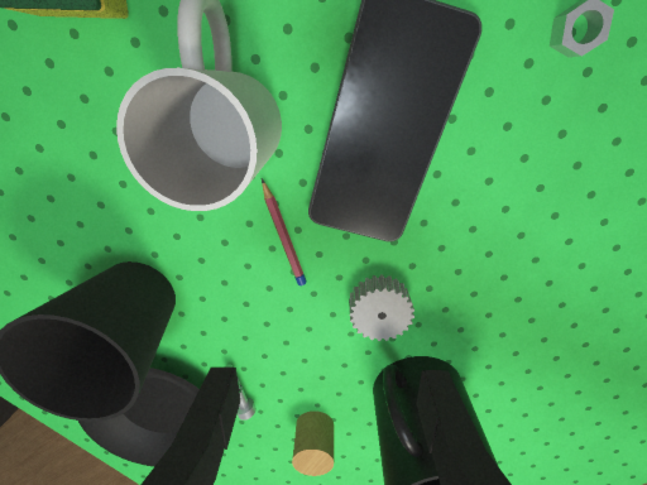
hand lateral shift for the nut at (594, 30) = 156 mm to the right
hand lateral shift for the phone at (391, 113) = 39 mm to the right
hand lateral shift for the mug at (392, 450) = 49 mm to the right
hand lateral shift for the mug at (197, 121) = 91 mm to the left
hand lateral shift for the cup at (81, 358) = 192 mm to the left
